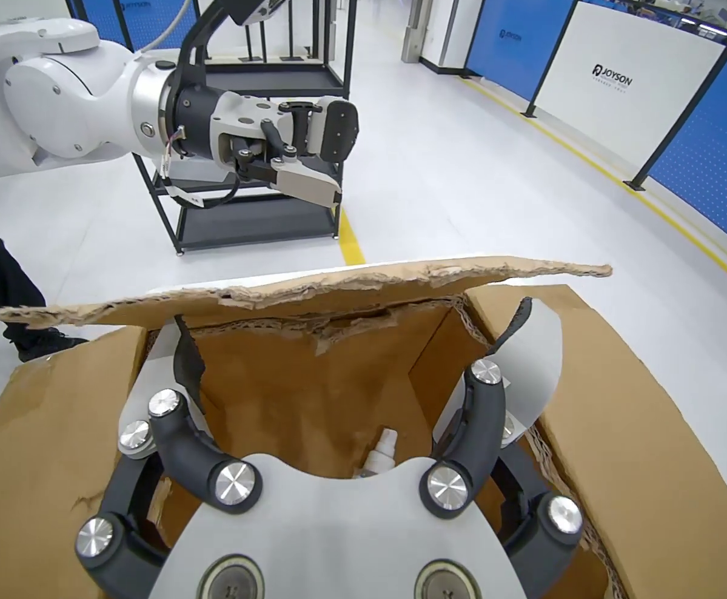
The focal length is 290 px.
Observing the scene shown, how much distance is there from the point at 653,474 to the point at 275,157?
1.046 feet

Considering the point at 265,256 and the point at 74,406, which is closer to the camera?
the point at 74,406

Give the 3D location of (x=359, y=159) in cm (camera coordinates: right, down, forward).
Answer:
(-5.0, -96.9, 198.8)

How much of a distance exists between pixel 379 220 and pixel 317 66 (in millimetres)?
763

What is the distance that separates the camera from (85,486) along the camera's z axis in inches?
5.39

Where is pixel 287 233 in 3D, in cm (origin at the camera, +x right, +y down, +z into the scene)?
(-39.8, -32.1, 142.4)

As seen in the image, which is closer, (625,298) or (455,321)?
(455,321)

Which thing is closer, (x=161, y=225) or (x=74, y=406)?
(x=74, y=406)

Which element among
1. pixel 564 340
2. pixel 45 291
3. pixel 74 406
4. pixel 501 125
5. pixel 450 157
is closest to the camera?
pixel 74 406

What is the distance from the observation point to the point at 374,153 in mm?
2073

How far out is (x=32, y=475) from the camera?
0.139 m

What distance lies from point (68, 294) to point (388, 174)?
1.795 meters

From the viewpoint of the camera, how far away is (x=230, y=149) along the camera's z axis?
0.729 ft

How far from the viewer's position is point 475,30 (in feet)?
10.613

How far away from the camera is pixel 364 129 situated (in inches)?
90.31

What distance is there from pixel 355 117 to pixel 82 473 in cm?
33.0

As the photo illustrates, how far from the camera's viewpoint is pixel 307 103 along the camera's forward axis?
0.827 ft

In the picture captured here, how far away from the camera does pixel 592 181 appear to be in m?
2.192

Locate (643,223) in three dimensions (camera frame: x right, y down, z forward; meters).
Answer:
(1.888, -0.507, 1.896)

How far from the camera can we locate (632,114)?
2122 millimetres

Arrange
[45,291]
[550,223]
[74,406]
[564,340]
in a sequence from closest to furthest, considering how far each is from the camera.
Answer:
1. [74,406]
2. [564,340]
3. [45,291]
4. [550,223]

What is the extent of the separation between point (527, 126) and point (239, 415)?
11.482ft

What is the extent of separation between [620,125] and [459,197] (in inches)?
68.52
